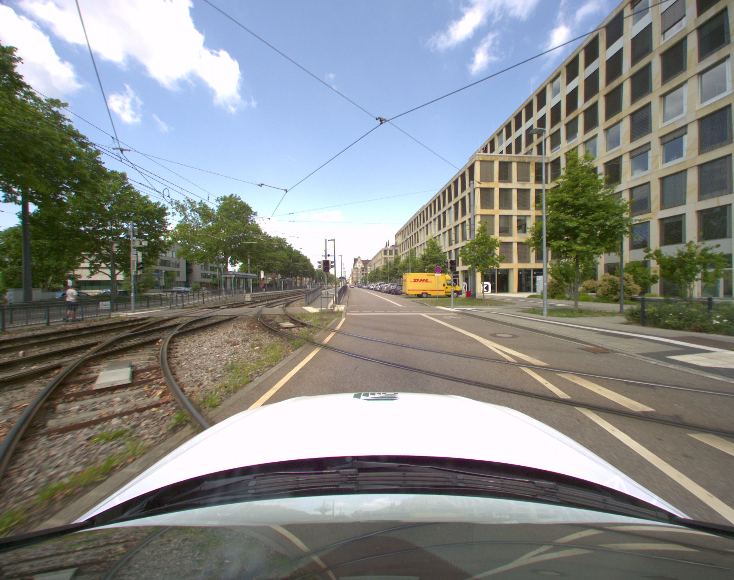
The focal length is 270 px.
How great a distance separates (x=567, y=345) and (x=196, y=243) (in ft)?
187

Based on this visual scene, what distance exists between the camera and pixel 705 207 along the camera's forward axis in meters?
22.3

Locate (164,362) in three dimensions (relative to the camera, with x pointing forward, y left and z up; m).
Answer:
(5.42, 4.10, -1.44)

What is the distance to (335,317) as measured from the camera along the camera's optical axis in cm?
1148

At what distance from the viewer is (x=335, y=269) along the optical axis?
20418 mm

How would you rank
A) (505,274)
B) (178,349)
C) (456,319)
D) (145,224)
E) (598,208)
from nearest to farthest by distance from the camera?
(178,349) → (456,319) → (598,208) → (145,224) → (505,274)

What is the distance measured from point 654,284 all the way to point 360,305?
28733 mm

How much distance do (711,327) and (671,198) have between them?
26.5 meters

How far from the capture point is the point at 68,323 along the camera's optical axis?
11922mm

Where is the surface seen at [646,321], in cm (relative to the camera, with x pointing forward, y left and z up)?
(893, -891, -106)

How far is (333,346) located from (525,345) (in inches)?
169

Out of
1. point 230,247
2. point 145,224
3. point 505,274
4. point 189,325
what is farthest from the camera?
point 230,247

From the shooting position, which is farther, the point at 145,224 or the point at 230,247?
the point at 230,247

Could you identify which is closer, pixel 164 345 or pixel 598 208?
pixel 164 345

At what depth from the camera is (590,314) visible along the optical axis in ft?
38.4

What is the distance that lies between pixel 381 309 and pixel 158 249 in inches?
1268

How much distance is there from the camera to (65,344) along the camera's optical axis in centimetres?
724

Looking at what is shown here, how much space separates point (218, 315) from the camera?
47.0ft

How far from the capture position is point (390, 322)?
398 inches

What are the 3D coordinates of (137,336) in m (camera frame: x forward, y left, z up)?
(9.42, 8.05, -1.63)

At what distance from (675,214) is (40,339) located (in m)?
41.0

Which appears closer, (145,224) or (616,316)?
(616,316)

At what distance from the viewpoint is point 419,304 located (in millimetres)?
19008
